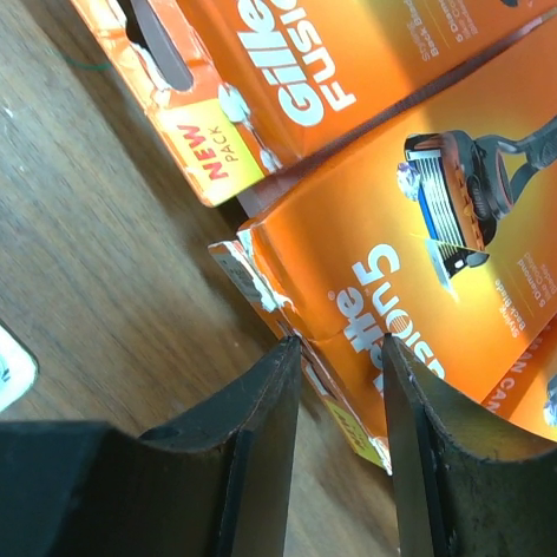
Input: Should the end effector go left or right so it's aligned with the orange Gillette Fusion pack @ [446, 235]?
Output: right
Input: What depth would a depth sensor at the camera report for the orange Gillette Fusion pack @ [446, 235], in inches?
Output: 5.9 inches
